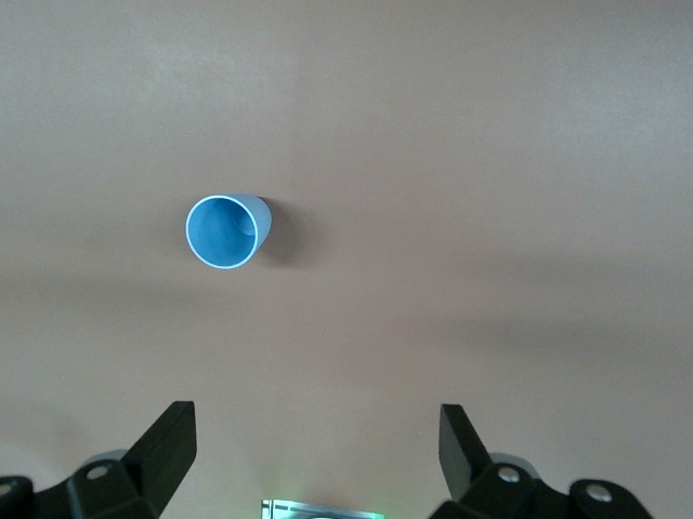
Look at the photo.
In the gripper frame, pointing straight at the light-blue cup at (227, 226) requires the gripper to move up.
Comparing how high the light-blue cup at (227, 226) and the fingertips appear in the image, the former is higher.
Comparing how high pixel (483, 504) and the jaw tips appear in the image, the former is lower.
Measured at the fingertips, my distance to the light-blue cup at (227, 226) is 0.396 m.
